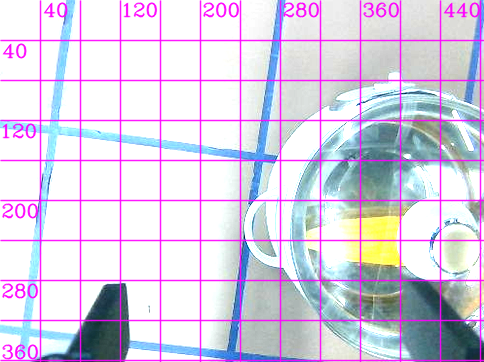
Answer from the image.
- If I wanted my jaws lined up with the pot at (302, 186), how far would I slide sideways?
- Something like 2.1 in right.
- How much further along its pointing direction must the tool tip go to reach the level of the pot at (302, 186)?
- Around 9.4 in forward.
